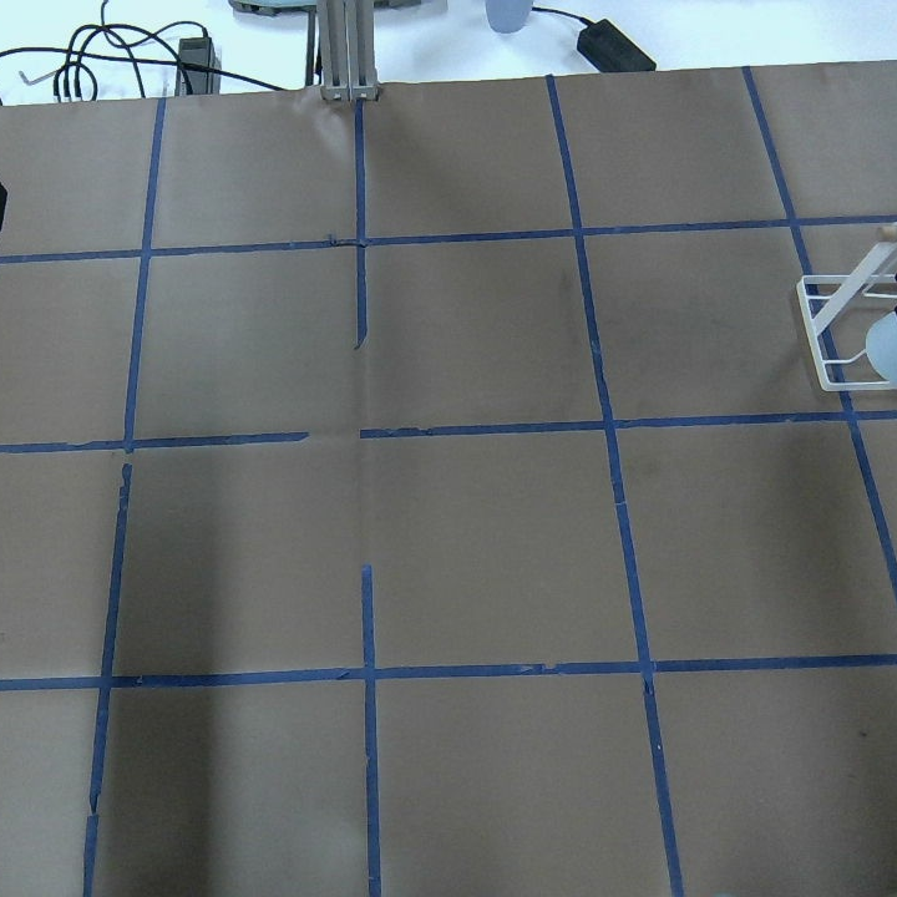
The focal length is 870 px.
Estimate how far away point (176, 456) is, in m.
0.884
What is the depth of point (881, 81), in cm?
103.6
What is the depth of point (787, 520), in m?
0.826
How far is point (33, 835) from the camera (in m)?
0.744
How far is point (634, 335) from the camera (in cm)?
91.3
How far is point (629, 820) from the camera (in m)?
0.722
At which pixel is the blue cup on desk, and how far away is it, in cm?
(507, 16), 118.8 cm
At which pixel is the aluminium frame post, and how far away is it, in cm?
(348, 55), 100.3 cm
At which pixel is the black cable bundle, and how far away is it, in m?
(92, 42), 1.231 m
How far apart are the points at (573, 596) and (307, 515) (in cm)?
26.3
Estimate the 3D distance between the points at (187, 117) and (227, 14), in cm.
27.1
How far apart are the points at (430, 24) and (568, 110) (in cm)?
30.5
